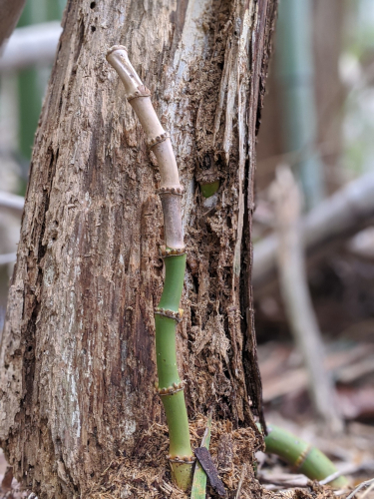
How far does the camera sit from the green bamboo sprout at base at (173, 266)? Tell me briefly.
Answer: It's 319 mm away.
What depth does the camera see the fallen branch at (301, 296) at? Tell me briefly.
Answer: 720 mm or so.
